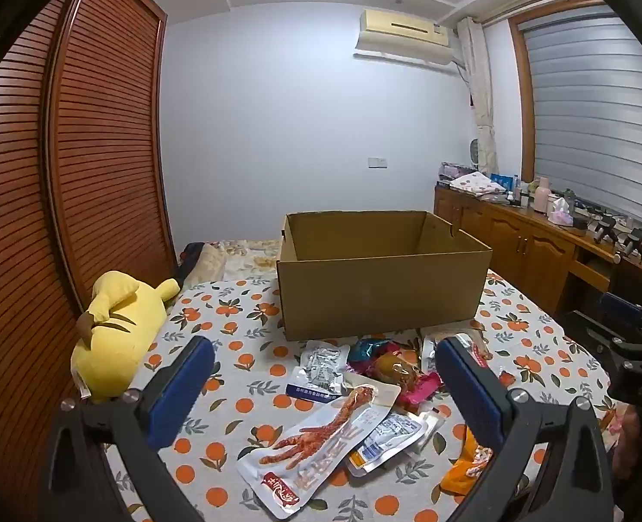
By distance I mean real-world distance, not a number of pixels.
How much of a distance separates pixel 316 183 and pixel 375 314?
195.8 cm

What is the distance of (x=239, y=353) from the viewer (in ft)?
1.091

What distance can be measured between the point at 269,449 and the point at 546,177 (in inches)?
79.10

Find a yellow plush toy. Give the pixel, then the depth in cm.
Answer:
(115, 333), 41.6 cm

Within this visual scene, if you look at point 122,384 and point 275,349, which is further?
point 122,384

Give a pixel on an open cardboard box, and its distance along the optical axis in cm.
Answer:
[381, 295], 33.9 cm

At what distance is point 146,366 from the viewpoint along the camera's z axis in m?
0.291

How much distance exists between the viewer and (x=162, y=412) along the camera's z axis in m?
0.061

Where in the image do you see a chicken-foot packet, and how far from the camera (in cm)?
(324, 446), 19.2 cm

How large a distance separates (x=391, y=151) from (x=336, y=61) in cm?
93.5

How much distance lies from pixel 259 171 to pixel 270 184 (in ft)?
0.487

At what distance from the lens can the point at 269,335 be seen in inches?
14.66

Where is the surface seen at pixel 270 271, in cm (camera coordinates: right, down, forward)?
(-23.8, 5.0, 122.7)

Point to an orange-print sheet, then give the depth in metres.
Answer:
(224,317), 0.411 metres

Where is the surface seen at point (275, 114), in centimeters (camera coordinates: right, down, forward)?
(-37.3, -118.0, 189.0)

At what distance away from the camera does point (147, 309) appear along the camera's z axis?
57.4cm

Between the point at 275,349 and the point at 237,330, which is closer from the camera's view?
the point at 275,349

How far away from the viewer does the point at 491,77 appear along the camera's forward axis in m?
1.538

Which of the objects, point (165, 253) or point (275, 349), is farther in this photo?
point (165, 253)

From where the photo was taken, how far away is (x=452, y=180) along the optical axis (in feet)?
6.698

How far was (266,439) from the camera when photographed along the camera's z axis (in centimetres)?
21.5
